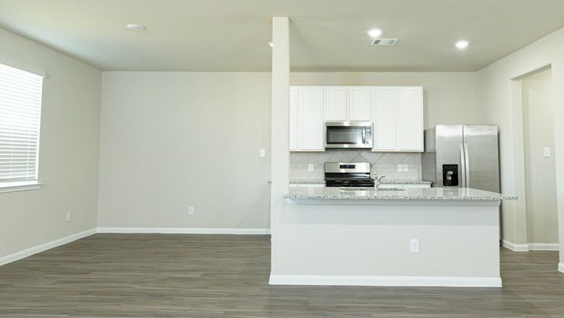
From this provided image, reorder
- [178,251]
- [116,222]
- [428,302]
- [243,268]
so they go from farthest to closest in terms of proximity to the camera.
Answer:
[116,222]
[178,251]
[243,268]
[428,302]

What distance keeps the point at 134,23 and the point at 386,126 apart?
3.64 m

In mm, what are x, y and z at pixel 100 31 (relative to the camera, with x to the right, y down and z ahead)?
(-2050, -1430, 4470)

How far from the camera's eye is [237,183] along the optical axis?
6300mm

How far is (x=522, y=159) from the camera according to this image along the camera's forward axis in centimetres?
494

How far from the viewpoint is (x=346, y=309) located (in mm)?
2872

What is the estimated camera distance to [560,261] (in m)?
3.91

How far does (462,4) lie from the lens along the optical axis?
3.48m

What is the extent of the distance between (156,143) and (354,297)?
178 inches

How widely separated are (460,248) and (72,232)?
5.42 m

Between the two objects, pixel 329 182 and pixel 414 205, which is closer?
pixel 414 205

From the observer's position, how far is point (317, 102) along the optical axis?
5771 millimetres

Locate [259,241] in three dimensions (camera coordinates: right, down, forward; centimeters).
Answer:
(-34, 128, 564)

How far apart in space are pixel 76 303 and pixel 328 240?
2.25 meters

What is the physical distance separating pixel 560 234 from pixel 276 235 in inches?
125

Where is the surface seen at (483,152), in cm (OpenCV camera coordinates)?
(290, -8, 517)

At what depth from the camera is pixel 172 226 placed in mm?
6309

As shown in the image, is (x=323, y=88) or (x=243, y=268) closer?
(x=243, y=268)

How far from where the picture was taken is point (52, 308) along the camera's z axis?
299 cm

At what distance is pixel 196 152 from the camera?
6.39 m

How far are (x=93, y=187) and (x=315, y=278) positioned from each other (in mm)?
4428

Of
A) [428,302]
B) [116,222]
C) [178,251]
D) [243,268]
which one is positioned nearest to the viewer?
[428,302]

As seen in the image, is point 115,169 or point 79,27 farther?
point 115,169
